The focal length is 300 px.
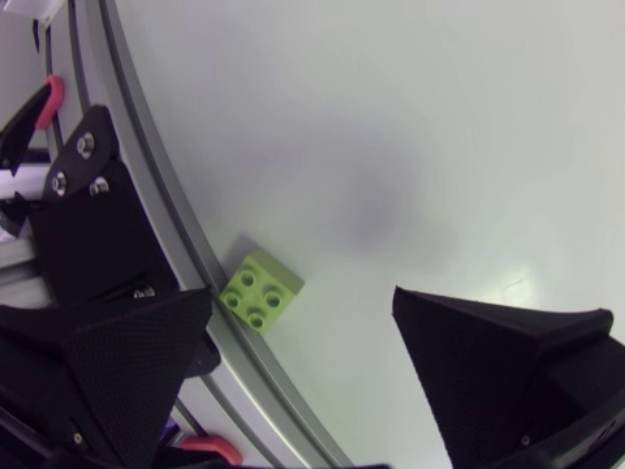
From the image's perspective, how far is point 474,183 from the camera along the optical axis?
131mm

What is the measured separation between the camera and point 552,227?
4.87 inches

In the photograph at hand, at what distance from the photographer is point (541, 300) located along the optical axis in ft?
0.429

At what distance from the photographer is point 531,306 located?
13.3cm

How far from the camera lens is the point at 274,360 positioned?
16.9 centimetres

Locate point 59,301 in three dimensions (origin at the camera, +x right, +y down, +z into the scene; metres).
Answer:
(-0.104, 0.030, 0.087)

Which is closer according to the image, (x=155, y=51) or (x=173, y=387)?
(x=173, y=387)

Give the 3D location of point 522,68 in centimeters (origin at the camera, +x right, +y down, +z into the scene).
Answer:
(11.6, -8.8, 11.2)

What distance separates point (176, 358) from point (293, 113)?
12.5 cm

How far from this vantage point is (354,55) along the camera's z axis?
132 millimetres

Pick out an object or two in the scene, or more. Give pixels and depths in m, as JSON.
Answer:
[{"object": "table", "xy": [448, 143], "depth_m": 0.131}, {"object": "metal rail", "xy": [143, 183], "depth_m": 0.134}, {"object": "black bracket", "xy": [97, 223], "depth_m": 0.110}]

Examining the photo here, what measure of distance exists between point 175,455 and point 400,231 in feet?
0.664

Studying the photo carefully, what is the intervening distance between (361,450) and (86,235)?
218 millimetres

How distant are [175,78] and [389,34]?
0.133 m

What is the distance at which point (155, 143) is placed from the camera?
158 millimetres

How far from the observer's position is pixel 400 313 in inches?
3.96

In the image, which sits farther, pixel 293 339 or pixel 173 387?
pixel 293 339

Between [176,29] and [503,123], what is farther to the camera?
[176,29]
